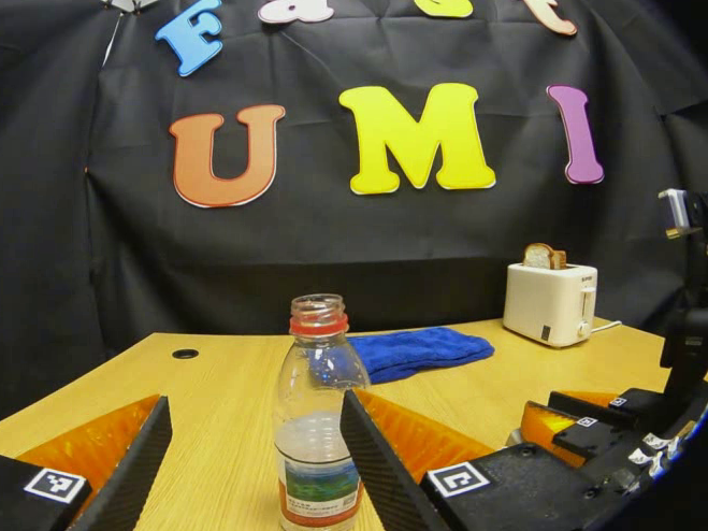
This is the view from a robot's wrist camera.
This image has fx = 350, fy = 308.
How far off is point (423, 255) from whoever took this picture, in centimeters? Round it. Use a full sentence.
Point (423, 255) sits 74 cm from the camera.
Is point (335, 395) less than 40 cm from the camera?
yes
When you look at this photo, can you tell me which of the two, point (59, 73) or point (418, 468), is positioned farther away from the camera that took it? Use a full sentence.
Between point (59, 73) and point (418, 468), the more distant from the lens is point (59, 73).
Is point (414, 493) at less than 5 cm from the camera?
no
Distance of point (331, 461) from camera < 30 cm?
yes
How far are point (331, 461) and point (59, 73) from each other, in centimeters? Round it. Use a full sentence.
The distance from point (331, 461) to point (59, 73) is 112 cm.
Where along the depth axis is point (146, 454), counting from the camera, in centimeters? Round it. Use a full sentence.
From the viewpoint of this photo, point (146, 454) is 9 cm away.
